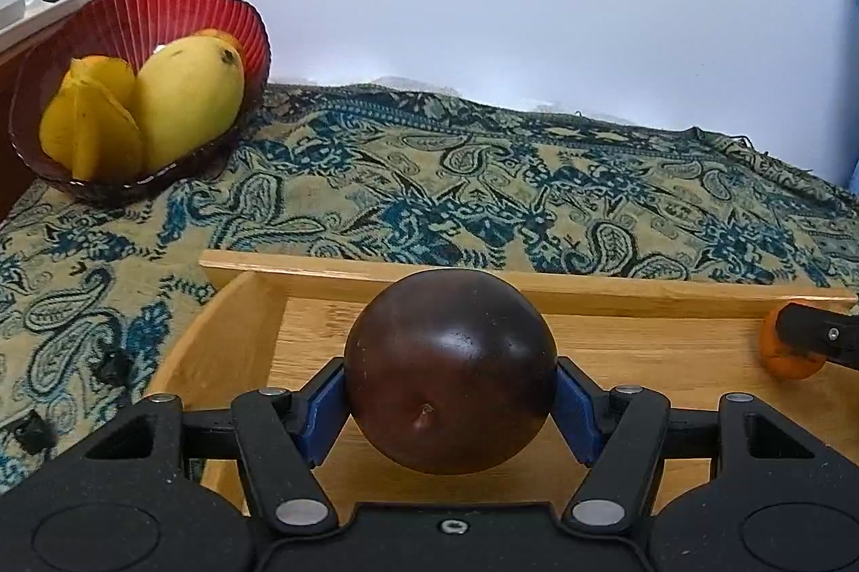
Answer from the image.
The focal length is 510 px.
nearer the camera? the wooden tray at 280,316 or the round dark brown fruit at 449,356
round dark brown fruit
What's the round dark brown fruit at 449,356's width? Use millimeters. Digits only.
56
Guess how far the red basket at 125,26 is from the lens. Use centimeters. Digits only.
35.0
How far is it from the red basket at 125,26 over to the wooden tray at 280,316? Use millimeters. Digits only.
338
